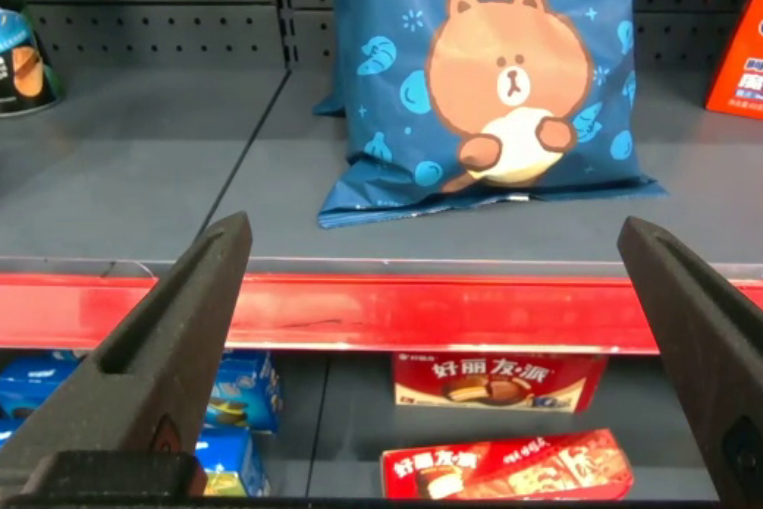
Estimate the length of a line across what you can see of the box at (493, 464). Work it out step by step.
Real size ≈ 25.1 cm
Edges: (382, 464), (628, 464)
Size in pixels = 628 − 382 = 246 px
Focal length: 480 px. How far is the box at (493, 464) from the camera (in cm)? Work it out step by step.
Distance from the camera = focal length × real size ÷ size in pixels = 480 × 25.1 ÷ 246 = 49.0 cm
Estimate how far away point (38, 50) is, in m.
0.404
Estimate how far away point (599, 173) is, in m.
0.294
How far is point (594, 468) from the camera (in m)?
0.480
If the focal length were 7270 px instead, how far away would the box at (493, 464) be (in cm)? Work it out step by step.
Distance from the camera = focal length × real size ÷ size in pixels = 7270 × 25.1 ÷ 246 = 741.8 cm
